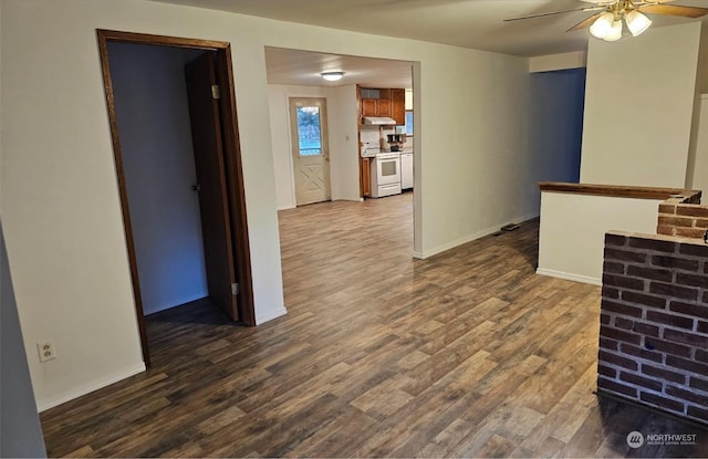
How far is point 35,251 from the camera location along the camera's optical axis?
2.43 meters

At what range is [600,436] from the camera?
216cm

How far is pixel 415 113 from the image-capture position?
4852mm

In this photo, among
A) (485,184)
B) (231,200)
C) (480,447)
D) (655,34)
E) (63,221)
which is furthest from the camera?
(485,184)

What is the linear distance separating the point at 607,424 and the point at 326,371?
1.53 metres

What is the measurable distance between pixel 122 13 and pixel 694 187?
5.29m

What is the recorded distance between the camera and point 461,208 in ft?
18.3

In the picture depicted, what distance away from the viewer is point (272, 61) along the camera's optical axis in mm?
5340

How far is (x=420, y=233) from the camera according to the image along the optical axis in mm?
5082

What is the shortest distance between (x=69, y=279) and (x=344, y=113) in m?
7.03

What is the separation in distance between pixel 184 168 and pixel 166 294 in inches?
43.0

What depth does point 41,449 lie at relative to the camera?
1100 millimetres

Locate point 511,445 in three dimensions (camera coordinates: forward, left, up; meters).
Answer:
(2.12, -0.73, -1.00)

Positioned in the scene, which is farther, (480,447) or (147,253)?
(147,253)

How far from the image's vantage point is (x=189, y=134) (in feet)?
12.7

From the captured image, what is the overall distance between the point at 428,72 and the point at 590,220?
2153mm

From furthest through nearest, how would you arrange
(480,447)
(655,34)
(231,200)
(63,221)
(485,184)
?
(485,184)
(655,34)
(231,200)
(63,221)
(480,447)

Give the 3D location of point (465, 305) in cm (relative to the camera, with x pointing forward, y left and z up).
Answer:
(375, -91, -62)

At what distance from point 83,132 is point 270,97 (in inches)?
228

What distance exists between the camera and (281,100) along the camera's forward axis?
822cm

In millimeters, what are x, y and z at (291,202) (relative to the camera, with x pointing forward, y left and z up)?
(8680, 1179, 501)

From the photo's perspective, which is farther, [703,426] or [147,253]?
[147,253]

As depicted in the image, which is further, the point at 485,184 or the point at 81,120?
the point at 485,184
